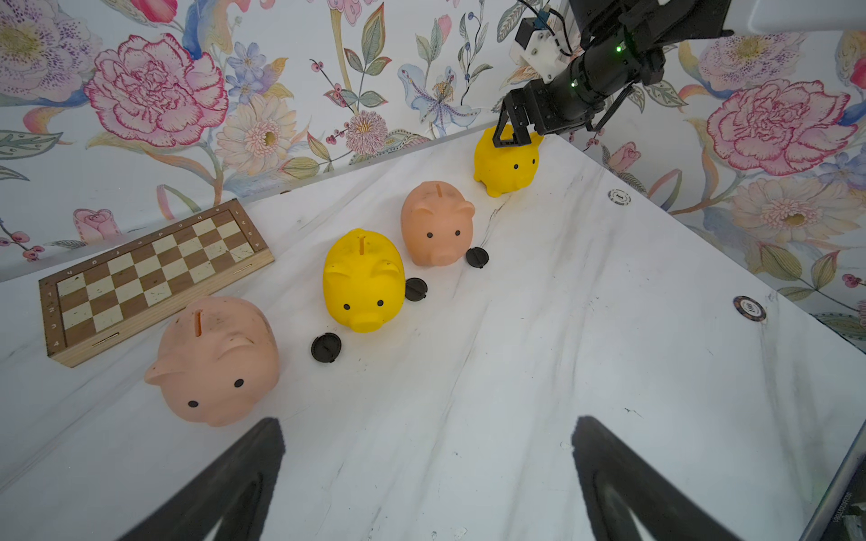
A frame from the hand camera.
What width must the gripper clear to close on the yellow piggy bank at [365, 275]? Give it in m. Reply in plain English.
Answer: The yellow piggy bank at [365, 275] measures 0.089 metres across.
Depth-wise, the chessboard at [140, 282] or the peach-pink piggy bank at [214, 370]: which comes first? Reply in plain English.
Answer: Looking at the chessboard at [140, 282] and the peach-pink piggy bank at [214, 370], the camera sits closer to the peach-pink piggy bank.
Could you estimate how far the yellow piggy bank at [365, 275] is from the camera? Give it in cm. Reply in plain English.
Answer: From the viewpoint of this photo, the yellow piggy bank at [365, 275] is 32.6 centimetres away.
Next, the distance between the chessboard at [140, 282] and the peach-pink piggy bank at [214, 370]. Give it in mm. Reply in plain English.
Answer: Going straight from the chessboard at [140, 282] to the peach-pink piggy bank at [214, 370] covers 222 millimetres.
